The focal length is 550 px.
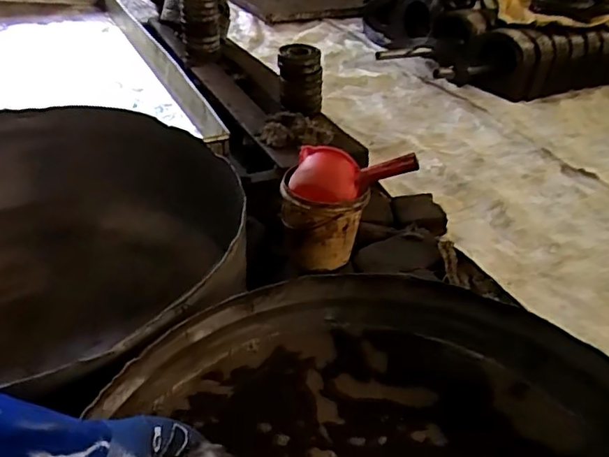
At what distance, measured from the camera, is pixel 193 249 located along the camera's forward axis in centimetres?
94.7

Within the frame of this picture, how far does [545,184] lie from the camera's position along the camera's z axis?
1559mm

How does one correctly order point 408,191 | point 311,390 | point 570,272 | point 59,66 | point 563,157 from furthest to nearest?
point 59,66 → point 563,157 → point 408,191 → point 570,272 → point 311,390

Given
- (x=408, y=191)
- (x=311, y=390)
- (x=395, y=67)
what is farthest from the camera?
(x=395, y=67)

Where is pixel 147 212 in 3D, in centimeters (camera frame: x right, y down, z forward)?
(-28.4, -3.0, 99.3)

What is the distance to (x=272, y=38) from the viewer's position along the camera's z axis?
2.412 metres

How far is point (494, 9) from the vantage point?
2117 mm

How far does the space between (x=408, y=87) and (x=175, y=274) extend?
1392 millimetres

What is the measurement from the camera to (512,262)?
127.6 centimetres

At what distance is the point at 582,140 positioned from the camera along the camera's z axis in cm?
180.3

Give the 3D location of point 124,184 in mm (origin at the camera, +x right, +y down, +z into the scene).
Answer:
(-326, -81, 996)

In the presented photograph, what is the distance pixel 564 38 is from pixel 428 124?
2.104 ft

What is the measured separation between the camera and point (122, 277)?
954mm

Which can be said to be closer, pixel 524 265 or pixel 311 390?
pixel 311 390

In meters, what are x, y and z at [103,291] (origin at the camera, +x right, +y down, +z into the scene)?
(-0.347, 0.108, 0.949)

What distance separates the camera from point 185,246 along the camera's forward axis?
0.955m

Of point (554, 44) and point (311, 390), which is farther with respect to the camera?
point (554, 44)

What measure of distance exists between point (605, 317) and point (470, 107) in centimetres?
95.3

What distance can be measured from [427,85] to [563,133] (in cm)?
50.7

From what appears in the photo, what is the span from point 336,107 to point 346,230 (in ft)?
3.004

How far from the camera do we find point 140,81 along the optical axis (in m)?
1.658

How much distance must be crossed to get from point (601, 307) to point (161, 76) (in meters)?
1.323
